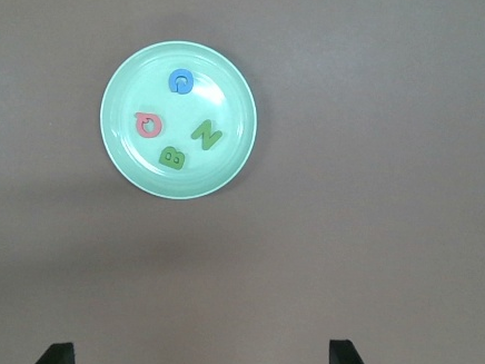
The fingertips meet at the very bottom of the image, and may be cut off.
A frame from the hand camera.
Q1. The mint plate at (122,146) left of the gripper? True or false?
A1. true

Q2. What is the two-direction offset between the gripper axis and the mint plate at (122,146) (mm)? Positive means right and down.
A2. (-126, -73)

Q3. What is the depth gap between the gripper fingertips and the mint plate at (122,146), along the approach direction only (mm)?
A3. 411

